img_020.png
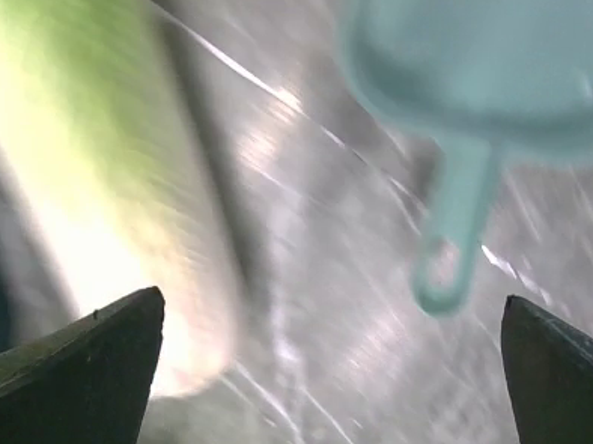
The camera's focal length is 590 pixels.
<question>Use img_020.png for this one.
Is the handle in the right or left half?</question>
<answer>right</answer>
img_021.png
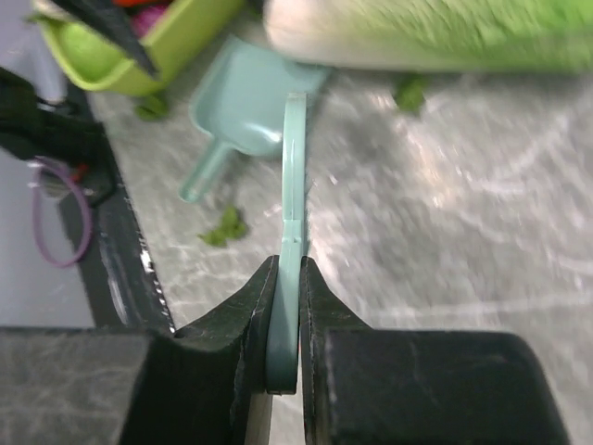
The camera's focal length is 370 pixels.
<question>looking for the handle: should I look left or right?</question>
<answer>left</answer>
